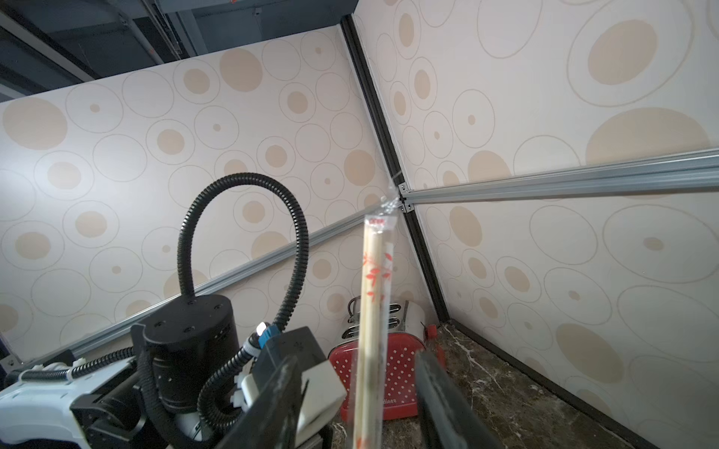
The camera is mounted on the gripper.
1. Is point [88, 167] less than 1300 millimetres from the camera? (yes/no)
Yes
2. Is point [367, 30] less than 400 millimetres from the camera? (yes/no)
No
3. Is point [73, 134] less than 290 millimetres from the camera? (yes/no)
No
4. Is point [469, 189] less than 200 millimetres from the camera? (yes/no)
No
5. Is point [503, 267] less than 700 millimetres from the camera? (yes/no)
Yes
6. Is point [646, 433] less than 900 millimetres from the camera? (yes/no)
Yes
